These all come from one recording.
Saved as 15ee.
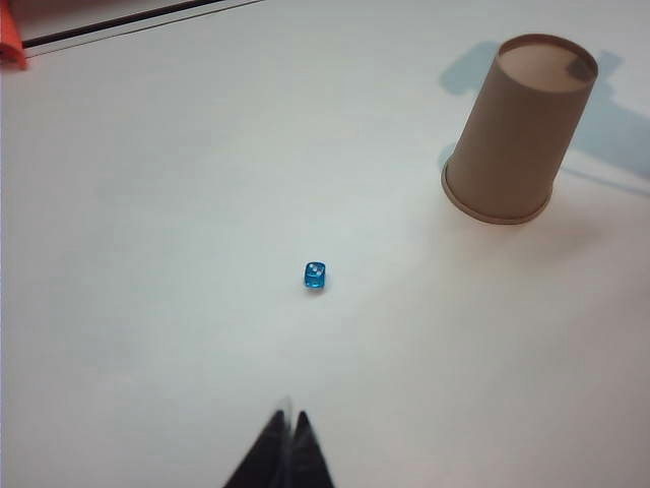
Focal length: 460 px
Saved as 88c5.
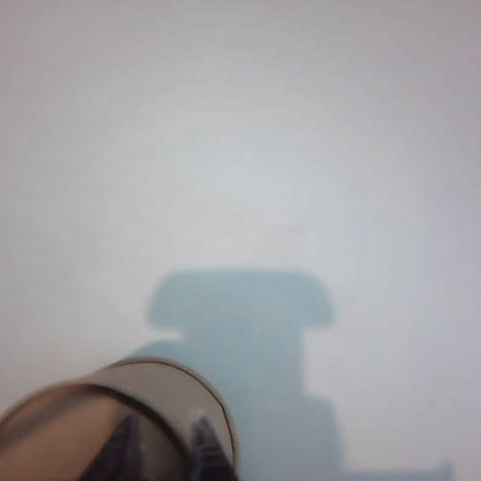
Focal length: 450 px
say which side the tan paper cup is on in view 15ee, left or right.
right
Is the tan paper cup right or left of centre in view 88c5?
left
